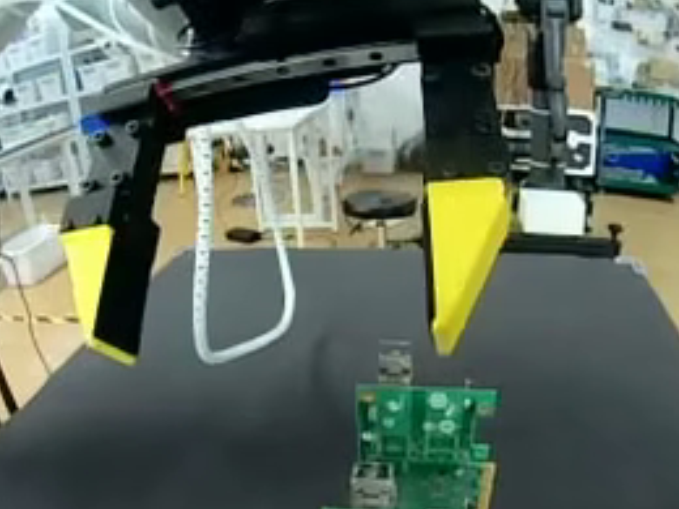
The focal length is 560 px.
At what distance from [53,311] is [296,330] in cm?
235.8

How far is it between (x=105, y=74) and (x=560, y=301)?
468.6cm

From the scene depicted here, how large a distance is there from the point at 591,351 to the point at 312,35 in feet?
1.544

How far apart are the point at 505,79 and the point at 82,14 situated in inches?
135.33

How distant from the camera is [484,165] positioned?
12.7cm

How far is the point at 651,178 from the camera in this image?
3.557 meters

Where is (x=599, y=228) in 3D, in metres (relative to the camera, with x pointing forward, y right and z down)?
(2.982, 1.504, -0.198)

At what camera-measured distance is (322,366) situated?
52.7 cm

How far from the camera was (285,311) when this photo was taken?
0.579 metres

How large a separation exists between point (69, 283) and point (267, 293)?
254.7cm

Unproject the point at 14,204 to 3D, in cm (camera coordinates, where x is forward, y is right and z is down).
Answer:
(462.9, -307.7, -59.4)

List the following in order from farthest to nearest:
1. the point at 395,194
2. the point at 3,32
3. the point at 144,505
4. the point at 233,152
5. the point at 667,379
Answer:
the point at 233,152 > the point at 395,194 > the point at 3,32 > the point at 667,379 > the point at 144,505

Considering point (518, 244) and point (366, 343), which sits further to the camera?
point (518, 244)

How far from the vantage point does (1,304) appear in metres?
2.684

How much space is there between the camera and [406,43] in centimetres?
16.0

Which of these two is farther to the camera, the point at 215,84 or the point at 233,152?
the point at 233,152

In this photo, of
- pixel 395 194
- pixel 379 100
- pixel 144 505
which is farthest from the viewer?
pixel 379 100

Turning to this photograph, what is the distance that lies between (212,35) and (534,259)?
63.2cm

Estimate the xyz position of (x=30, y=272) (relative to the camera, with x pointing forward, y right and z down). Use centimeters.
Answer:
(283.6, -177.6, 4.1)

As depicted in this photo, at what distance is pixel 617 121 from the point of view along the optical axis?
151.10 inches

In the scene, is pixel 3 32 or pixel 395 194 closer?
pixel 3 32

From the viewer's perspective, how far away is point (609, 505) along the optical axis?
0.333 m

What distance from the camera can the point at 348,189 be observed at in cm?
368.8
